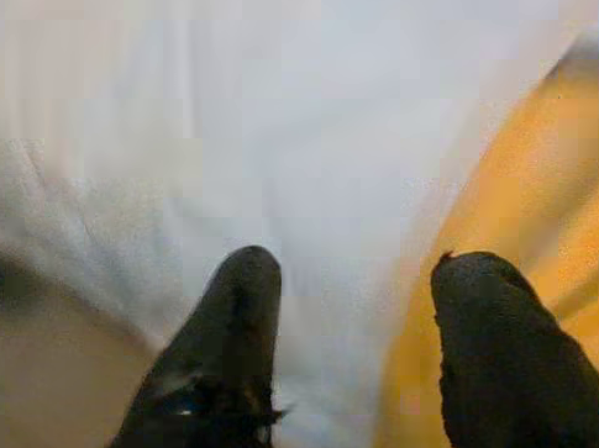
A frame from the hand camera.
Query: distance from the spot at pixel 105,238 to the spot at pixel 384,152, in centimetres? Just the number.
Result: 13.6
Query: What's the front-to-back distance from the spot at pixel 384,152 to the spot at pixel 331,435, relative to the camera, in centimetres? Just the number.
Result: 3.0
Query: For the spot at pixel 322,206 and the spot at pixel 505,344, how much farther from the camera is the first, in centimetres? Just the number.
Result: 10.2
